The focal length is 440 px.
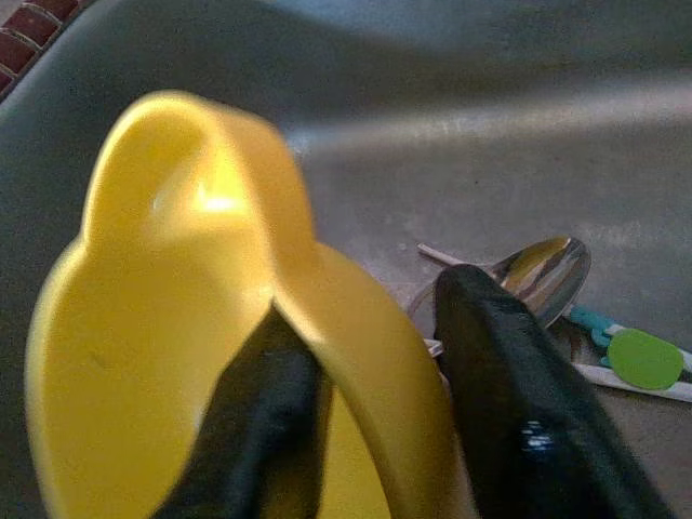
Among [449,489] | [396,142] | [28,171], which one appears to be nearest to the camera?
[449,489]

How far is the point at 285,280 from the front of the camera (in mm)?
69

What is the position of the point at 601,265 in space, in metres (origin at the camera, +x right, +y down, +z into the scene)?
(0.131, 0.007, 0.214)

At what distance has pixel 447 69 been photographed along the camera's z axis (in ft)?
0.817

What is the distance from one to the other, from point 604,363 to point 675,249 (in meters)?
0.073

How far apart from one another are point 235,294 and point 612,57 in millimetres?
226

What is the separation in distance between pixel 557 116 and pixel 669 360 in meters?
0.146

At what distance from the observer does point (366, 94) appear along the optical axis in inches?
10.74

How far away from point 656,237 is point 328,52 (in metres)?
0.203

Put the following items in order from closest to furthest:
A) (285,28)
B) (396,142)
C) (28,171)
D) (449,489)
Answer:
(449,489)
(28,171)
(285,28)
(396,142)

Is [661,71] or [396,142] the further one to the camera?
[396,142]

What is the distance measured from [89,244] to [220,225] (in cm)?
3.9

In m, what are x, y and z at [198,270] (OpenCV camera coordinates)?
(-0.042, 0.006, 0.126)

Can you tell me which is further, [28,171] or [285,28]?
[285,28]

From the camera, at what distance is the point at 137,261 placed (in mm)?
122

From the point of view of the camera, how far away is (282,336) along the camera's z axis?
0.221 ft

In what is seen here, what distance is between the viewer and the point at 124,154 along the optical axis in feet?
0.341

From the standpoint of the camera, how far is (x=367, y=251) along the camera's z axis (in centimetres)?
26.2

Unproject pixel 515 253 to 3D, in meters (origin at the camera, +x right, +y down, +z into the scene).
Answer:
(0.092, 0.001, 0.226)

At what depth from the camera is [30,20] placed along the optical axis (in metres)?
0.205

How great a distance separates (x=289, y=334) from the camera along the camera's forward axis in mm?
68

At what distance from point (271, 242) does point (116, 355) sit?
0.291 feet

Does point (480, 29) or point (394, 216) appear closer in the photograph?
point (480, 29)
